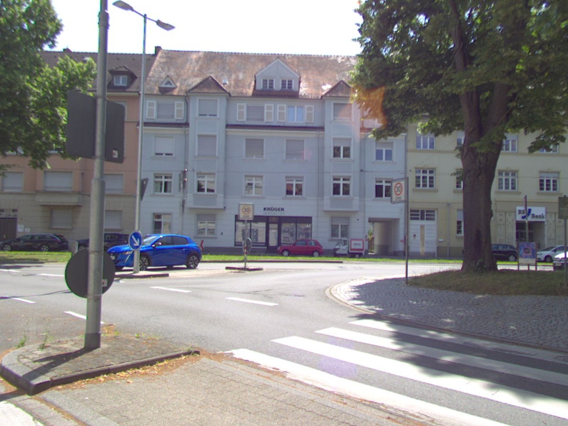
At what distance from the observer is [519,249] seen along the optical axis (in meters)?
18.7

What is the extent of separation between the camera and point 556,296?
9.54 metres

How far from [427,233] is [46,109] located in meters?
30.5

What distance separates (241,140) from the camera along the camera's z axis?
40.9 meters

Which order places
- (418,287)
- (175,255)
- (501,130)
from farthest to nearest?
(175,255), (501,130), (418,287)

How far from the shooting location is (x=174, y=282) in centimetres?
1375

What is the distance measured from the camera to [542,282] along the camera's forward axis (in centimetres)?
1103

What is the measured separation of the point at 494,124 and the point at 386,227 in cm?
3321

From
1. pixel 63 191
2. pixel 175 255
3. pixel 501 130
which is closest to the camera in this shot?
pixel 501 130

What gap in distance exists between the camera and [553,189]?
40793 millimetres

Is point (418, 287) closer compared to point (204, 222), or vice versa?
point (418, 287)

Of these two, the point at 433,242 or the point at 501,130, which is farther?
the point at 433,242

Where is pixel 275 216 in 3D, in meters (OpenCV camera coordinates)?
(-0.69, 0.33, 41.10)

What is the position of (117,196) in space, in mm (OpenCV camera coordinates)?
(-14336, -1423, 40587)

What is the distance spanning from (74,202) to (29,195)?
14.1 ft

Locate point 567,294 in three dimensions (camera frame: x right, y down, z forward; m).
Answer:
(6.10, 1.71, 9.85)

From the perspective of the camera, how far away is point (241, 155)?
1606 inches

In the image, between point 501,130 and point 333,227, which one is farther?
point 333,227

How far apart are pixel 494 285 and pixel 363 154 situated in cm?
3059

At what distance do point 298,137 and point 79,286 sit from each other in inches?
1195

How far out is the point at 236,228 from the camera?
40843 mm

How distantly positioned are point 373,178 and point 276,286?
28.8 m

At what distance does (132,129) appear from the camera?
4099cm
